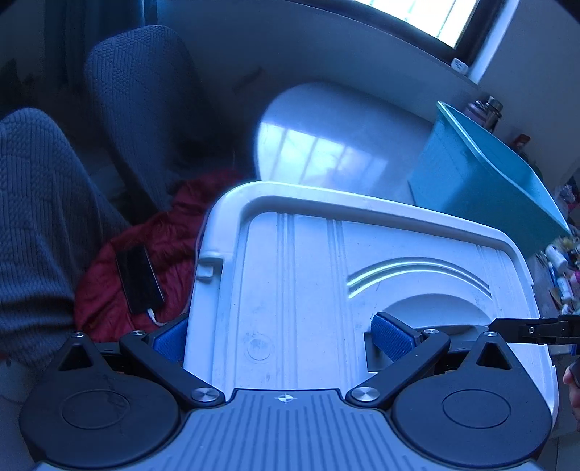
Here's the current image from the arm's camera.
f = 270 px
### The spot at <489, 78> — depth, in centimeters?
57.8 centimeters

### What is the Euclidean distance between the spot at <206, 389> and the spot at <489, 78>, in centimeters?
105.2 centimeters

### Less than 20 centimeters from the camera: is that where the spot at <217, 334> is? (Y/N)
Y

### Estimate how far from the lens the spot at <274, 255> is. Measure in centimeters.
14.0 centimeters

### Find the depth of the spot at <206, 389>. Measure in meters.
0.063 meters

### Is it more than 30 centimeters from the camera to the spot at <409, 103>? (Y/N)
Y

